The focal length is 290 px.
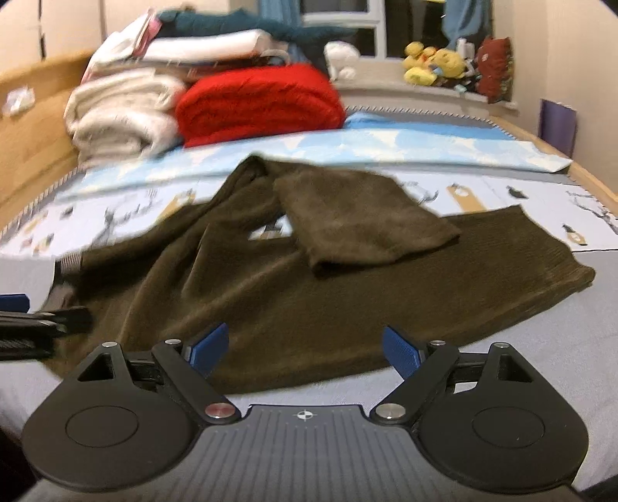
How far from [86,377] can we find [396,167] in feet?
2.307

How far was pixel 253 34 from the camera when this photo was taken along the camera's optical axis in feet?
2.465

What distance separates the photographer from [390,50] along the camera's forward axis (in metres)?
1.685

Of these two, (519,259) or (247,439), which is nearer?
(247,439)

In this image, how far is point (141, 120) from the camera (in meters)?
0.807

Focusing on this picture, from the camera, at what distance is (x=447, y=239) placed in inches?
15.43

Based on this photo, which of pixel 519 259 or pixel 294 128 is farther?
pixel 294 128

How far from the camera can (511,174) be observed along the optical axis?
623 mm

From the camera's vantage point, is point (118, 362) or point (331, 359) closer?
point (118, 362)

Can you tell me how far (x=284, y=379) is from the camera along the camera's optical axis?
0.258 meters

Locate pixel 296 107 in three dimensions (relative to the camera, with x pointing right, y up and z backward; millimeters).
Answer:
(-36, 475, -810)

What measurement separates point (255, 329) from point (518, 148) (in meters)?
1.046

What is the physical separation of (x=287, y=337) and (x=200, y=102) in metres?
0.838

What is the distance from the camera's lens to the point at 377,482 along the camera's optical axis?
0.037 metres

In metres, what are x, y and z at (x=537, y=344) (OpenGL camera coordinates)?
(0.267, -0.099, -0.246)

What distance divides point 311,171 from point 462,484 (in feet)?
1.947

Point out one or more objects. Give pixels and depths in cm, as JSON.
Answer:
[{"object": "pants", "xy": [309, 301], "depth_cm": 33.4}]

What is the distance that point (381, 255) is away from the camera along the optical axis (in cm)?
37.9
